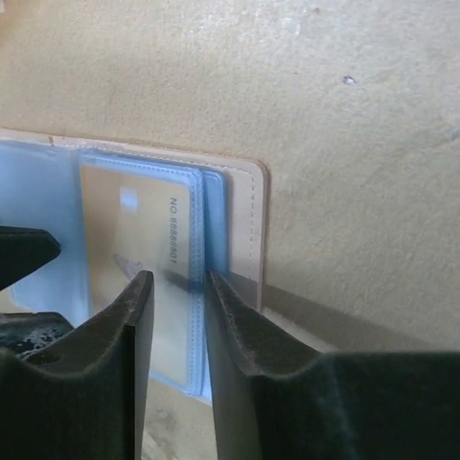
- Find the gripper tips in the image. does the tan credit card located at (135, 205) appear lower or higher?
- higher
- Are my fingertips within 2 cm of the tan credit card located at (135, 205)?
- no
